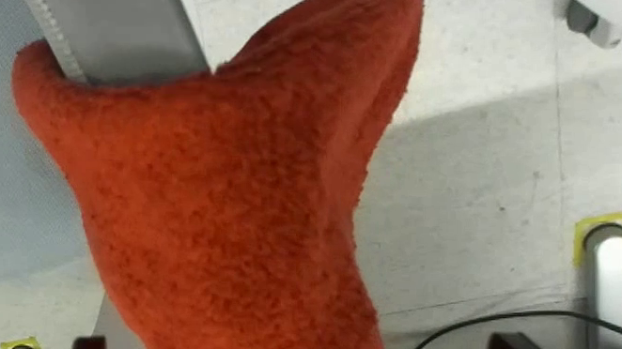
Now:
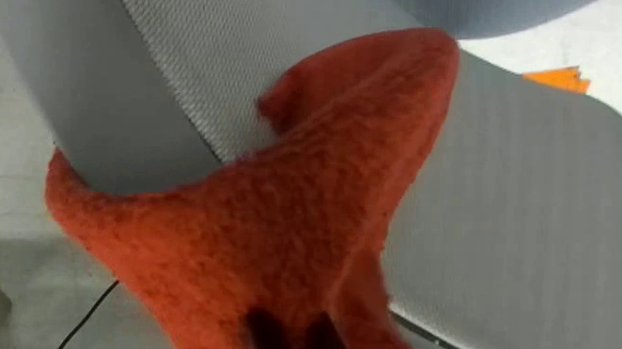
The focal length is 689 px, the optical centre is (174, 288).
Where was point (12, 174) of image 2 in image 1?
hidden
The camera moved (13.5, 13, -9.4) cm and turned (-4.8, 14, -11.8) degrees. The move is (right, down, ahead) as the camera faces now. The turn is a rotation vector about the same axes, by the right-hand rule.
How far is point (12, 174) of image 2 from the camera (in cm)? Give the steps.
Match in image 1: hidden, so can't triangulate
Depth by eye: about 138.0 cm
